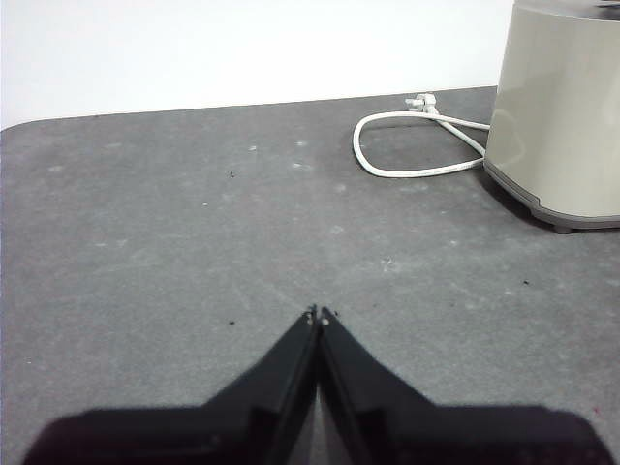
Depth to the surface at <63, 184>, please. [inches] Roughly 19.5 in.
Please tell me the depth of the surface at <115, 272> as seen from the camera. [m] Roughly 0.356 m.
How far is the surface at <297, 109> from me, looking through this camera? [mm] Roughly 713 mm.
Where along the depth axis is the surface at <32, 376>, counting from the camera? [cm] Roughly 27.1 cm.
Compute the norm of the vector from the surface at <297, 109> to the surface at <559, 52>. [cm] Roughly 44.3 cm.
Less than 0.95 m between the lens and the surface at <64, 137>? Yes.
